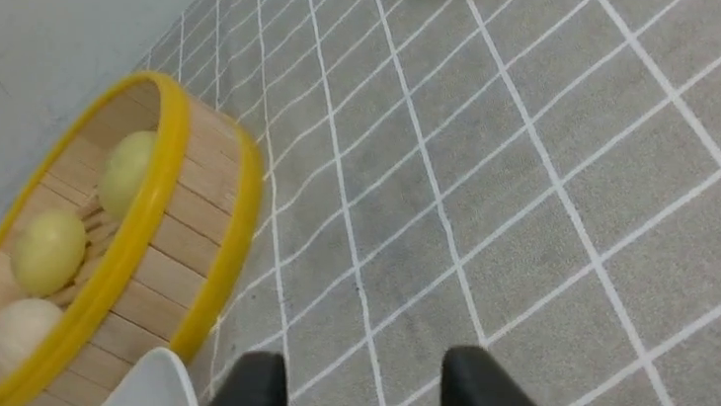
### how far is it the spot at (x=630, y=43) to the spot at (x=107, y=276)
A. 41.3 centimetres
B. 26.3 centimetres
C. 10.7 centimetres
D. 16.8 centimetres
B

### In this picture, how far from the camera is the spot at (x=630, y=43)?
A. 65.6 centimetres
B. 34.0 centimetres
B

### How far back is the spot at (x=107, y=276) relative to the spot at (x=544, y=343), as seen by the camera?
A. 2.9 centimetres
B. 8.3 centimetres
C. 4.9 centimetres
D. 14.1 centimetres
D

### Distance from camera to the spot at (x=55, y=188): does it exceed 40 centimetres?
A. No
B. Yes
B

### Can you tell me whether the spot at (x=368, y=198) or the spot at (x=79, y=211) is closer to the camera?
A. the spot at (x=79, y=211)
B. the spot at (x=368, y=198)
B

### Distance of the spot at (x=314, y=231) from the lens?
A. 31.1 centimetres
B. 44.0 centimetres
B

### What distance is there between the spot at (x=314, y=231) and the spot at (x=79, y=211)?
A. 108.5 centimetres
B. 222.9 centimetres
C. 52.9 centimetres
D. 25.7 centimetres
D

